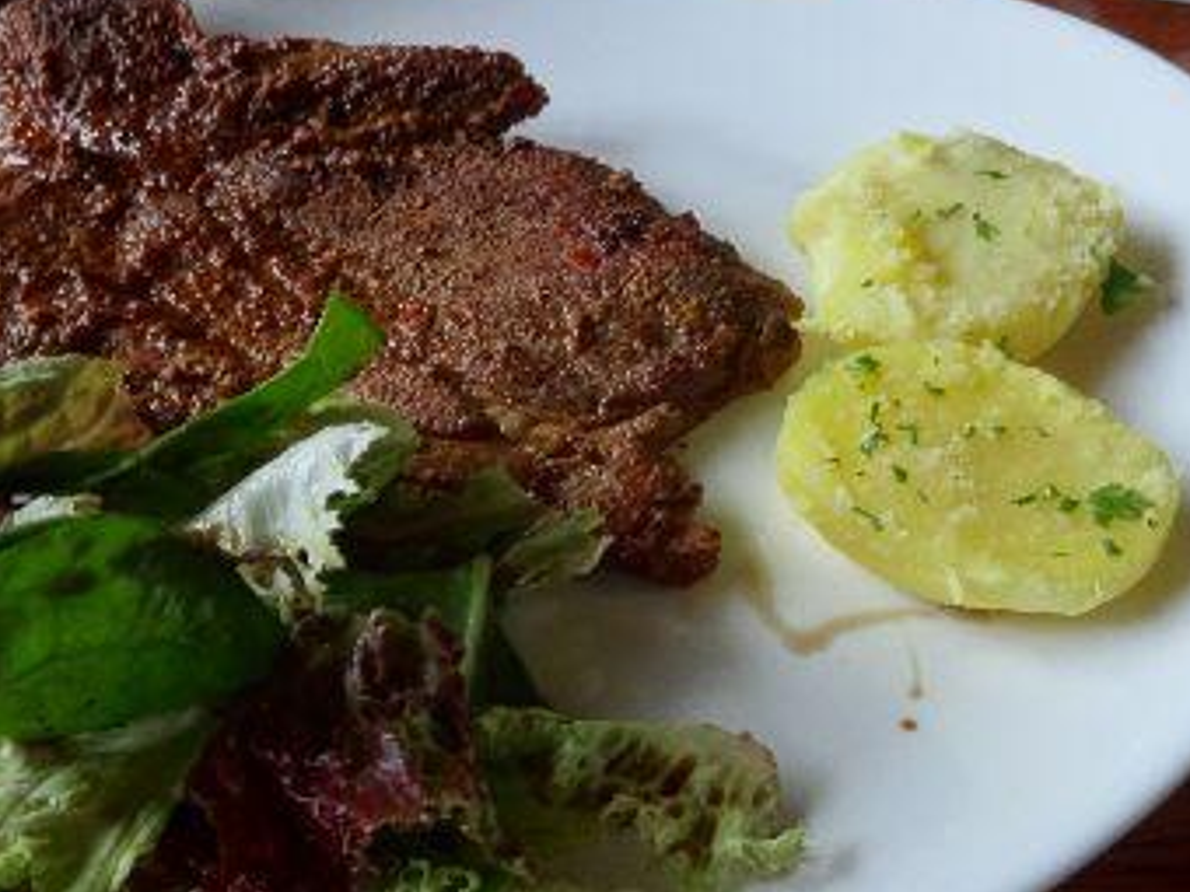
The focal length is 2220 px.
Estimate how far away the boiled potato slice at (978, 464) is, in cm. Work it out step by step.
Edge pixels: (786, 400), (1159, 561)
True size: about 5.6 cm
Size in pixels = sqrt((1159 - 786)^2 + (561 - 400)^2) = 406 px
Distance from the camera = focal length * true size / size in pixels = 2220 * 5.6 / 406 = 30.6 cm
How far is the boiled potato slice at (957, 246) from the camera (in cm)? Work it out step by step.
Edge pixels: (790, 227), (1123, 258)
True size: about 5.2 cm
Size in pixels = sqrt((1123 - 790)^2 + (258 - 227)^2) = 334 px
Distance from the camera = focal length * true size / size in pixels = 2220 * 5.2 / 334 = 34.6 cm
